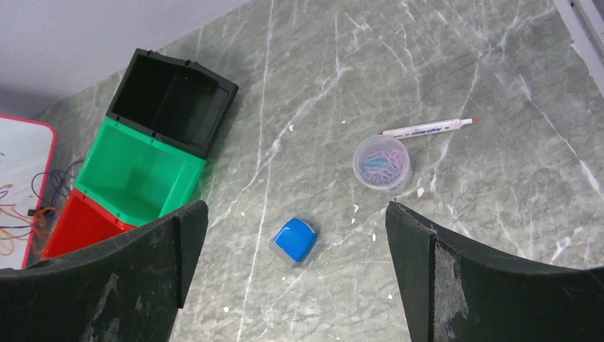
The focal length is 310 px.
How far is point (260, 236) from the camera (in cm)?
42.5
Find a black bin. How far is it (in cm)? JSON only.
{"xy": [172, 99], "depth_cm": 54.7}
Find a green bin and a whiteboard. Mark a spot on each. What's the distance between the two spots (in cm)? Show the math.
Green bin: pixel (139, 174), depth: about 53.9 cm
Whiteboard: pixel (28, 137), depth: about 58.2 cm
Difference across the image: about 24.8 cm
Depth difference = 58.2 - 53.9 = 4.3 cm
Total distance = sqrt(difference across the image^2 + depth difference^2) = sqrt(24.8^2 + 4.3^2) = 25.2 cm
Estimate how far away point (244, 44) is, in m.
0.51
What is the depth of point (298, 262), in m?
0.38
